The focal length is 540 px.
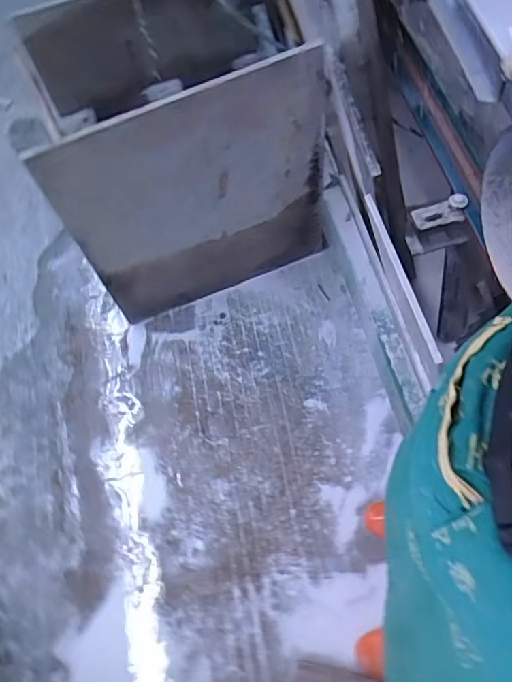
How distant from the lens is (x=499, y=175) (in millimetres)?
810

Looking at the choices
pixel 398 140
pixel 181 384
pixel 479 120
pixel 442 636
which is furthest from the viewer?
pixel 181 384

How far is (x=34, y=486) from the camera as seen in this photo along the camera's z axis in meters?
1.244

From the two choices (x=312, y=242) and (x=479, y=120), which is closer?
(x=479, y=120)

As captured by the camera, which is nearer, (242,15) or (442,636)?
(442,636)

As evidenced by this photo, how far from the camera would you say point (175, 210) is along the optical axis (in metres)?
1.089

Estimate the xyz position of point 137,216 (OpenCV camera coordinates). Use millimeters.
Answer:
(-235, -247, 1062)

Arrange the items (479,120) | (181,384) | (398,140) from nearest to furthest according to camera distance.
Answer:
(479,120) → (398,140) → (181,384)

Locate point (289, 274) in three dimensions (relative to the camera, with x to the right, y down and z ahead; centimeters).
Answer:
(8.9, -17.5, 141.2)

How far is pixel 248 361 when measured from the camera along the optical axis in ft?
4.368

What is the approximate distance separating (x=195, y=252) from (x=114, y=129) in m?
0.388

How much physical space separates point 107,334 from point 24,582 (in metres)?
0.597

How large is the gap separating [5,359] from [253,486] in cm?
71.8

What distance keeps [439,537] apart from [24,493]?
1.114 m

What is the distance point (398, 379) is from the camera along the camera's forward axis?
1077 mm

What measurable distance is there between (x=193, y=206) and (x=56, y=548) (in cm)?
80.4

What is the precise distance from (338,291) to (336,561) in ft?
2.138

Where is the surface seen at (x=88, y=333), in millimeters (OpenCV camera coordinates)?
(-435, -20, 1390)

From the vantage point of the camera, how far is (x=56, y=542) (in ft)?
3.916

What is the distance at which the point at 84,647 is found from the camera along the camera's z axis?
1.097m

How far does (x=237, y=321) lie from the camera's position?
137.9 cm

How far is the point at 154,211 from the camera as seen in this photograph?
106.8 cm

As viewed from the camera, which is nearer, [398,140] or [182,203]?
[182,203]
